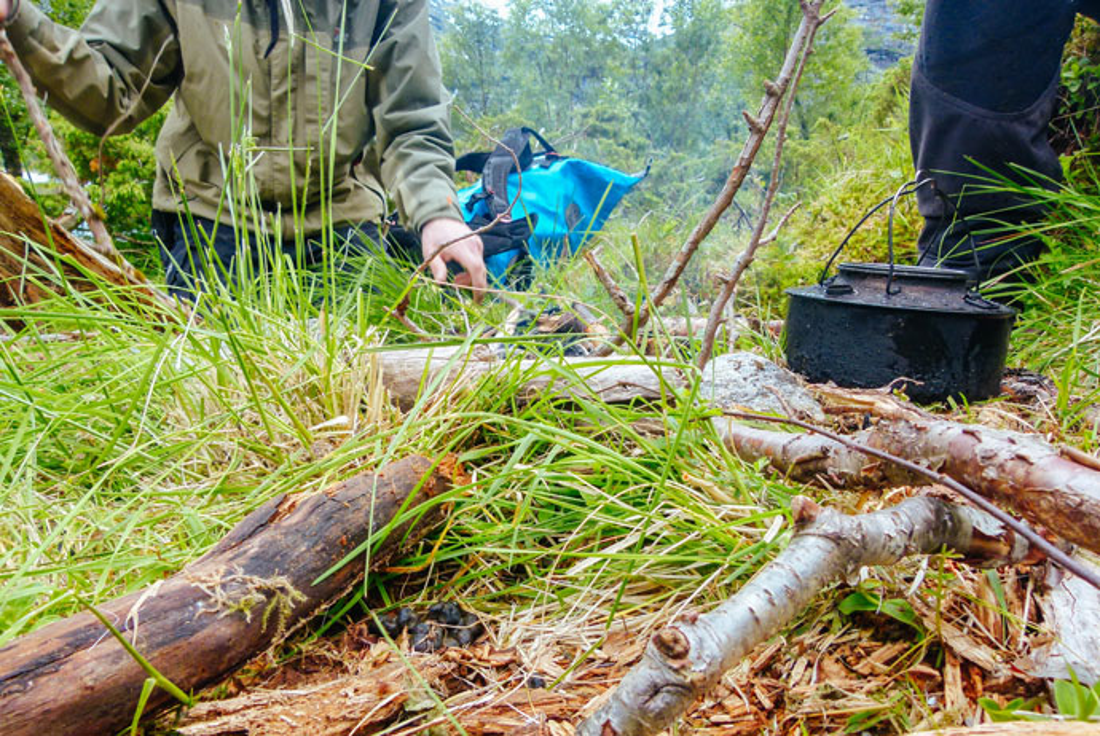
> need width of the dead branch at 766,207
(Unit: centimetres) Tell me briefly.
Side to side, the width of the dead branch at 766,207 is about 2.3 cm.
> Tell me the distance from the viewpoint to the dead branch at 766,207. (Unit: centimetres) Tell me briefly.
The distance from the camera to the dead branch at 766,207 is 63.3 cm.
